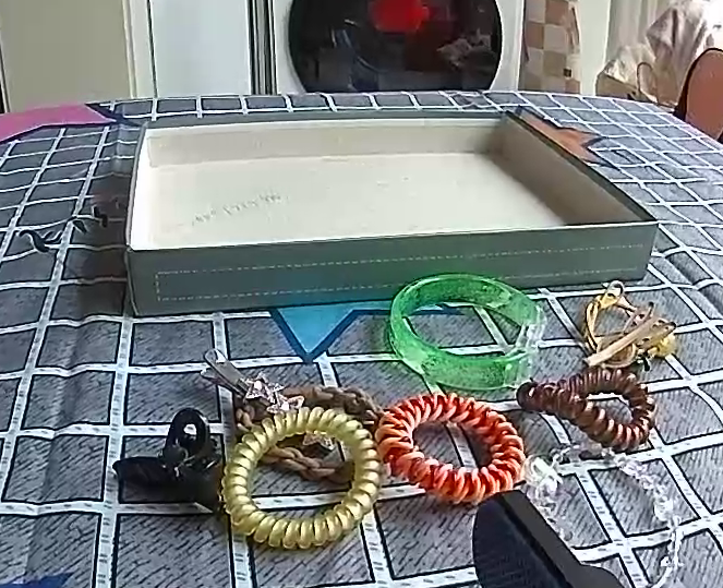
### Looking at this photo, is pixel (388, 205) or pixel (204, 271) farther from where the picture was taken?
Pixel (388, 205).

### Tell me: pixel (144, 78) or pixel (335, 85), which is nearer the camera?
Pixel (144, 78).

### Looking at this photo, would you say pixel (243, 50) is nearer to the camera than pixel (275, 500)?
No.

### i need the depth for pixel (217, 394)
Approx. 26.7 centimetres.

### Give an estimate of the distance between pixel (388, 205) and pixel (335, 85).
Approx. 113.7 centimetres.

